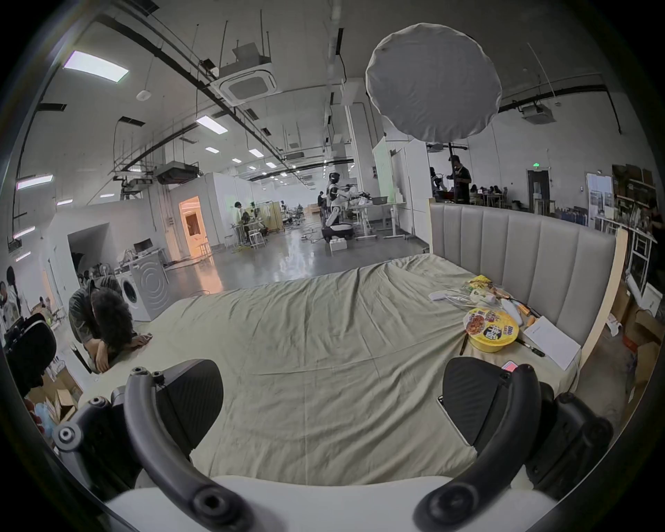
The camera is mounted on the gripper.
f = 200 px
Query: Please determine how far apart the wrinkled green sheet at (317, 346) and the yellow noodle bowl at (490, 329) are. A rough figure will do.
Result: 56 cm.
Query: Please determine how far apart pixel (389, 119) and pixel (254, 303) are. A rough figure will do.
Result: 142 cm.
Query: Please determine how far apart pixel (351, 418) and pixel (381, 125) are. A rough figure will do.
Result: 695 cm.
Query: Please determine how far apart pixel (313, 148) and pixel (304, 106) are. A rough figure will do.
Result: 179 cm.
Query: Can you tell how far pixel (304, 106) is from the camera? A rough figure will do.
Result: 550 cm.
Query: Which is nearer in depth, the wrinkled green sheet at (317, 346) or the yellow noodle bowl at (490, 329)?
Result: The yellow noodle bowl.
